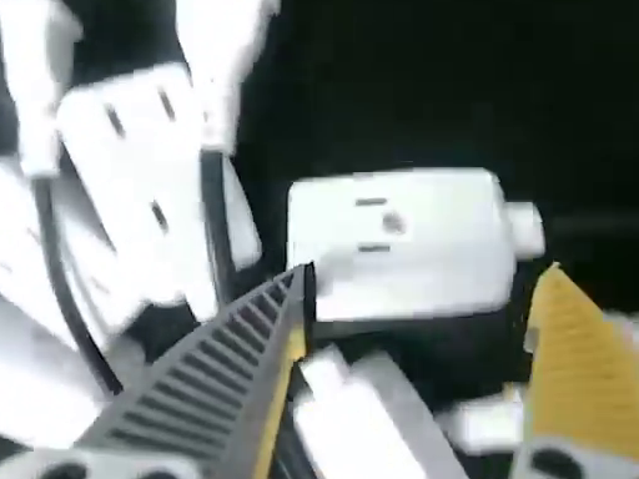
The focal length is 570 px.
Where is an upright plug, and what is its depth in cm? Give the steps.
Position in the image: (222, 9)
Edges: (180, 42), (267, 25)
Span in the image = sqrt((267 - 180)^2 + (42 - 25)^2) = 89 px
Physical span: about 2.0 cm
Distance from the camera = focal length * physical span / span in the image = 570 * 2.0 / 89 = 12.8 cm
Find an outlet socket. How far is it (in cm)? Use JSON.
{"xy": [391, 242], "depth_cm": 12.4}
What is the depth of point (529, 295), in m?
0.148
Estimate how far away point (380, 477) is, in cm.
13.5
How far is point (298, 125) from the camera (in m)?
0.143
